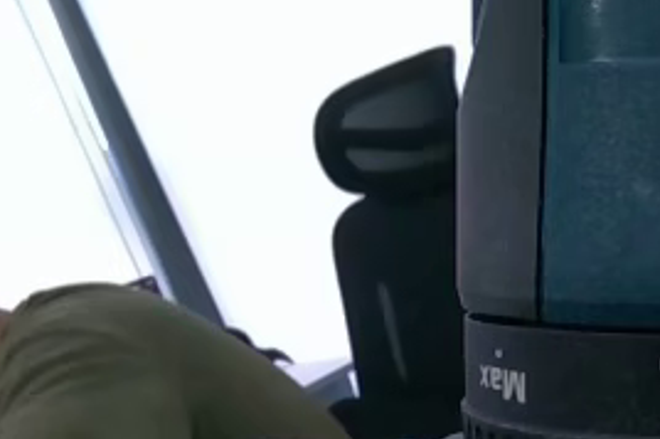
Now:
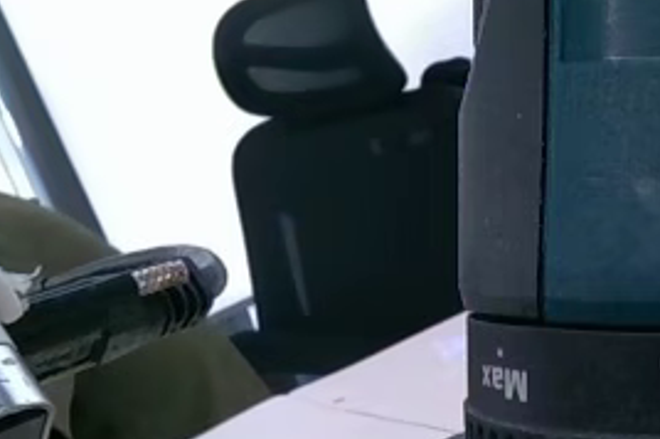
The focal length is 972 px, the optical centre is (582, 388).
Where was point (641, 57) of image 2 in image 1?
moved
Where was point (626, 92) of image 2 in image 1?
moved
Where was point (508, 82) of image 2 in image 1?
on the gripper
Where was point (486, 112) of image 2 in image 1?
on the gripper
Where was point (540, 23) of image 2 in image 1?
on the gripper
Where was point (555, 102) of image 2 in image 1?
on the gripper
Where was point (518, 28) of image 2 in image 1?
on the gripper
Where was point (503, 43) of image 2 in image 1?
on the gripper
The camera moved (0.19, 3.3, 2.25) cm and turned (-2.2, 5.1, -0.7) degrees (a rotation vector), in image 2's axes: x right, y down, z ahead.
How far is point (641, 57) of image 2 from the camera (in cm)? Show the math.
In image 1: it moved, so can't triangulate
Depth by eye: about 7.1 cm
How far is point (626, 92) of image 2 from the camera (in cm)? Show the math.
In image 1: it moved, so can't triangulate
Depth by eye: about 7.2 cm
